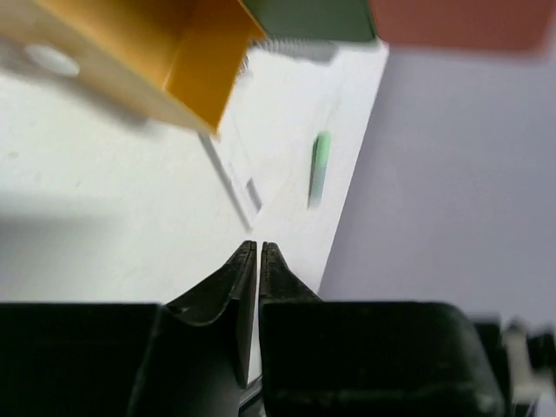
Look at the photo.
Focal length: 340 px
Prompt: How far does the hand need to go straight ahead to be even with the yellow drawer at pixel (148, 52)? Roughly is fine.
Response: roughly 148 mm

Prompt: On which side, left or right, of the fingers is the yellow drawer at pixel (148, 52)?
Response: left

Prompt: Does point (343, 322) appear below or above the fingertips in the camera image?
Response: below

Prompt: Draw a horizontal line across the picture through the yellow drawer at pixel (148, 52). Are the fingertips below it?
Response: yes

